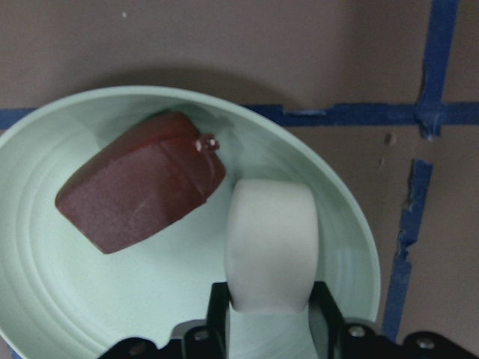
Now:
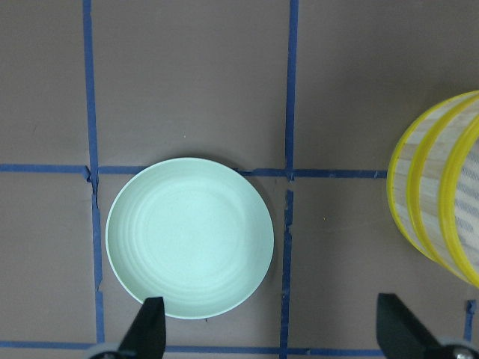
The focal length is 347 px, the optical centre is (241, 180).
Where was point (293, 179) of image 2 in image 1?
[437, 131]
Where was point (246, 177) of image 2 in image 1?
[304, 133]
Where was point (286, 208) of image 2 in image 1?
[407, 206]
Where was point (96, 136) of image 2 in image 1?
out of view
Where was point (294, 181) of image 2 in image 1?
[440, 137]
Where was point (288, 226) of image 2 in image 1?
[407, 248]
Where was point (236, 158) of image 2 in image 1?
[276, 79]
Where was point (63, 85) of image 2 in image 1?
out of view
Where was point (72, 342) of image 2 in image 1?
out of view
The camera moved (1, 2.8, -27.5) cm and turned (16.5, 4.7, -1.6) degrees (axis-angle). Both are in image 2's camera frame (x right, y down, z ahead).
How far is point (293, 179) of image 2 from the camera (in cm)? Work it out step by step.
Same point in image 1: (437, 131)
Lens distortion: small
With the camera's turn undone = (437, 131) rotated by (-16.5, -4.7, 1.6) degrees = (401, 237)
Disparity in x = 401 - 293 = 108 px
Pixels from centre = 401 - 241 = 160 px
Depth = (focal length × move right - pixels from centre × move ahead) / disparity = (347 × 1 - 160 × (-27.5)) / 108 = (347 - (-4400)) / 108 = 4747 / 108 = 44.0 cm
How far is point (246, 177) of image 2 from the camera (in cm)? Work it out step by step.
Same point in image 1: (304, 133)
Lens distortion: small
With the camera's turn undone = (304, 133) rotated by (-16.5, -4.7, 1.6) degrees = (275, 235)
Disparity in y = 235 - 177 = 58 px
Pixels from centre = 235 - 180 = 55 px
Depth = (focal length × move down - pixels from centre × move ahead) / disparity = (347 × 2.8 - 55 × (-27.5)) / 58 = (971.6 - (-1512.5)) / 58 = 2484.1 / 58 = 42.8 cm
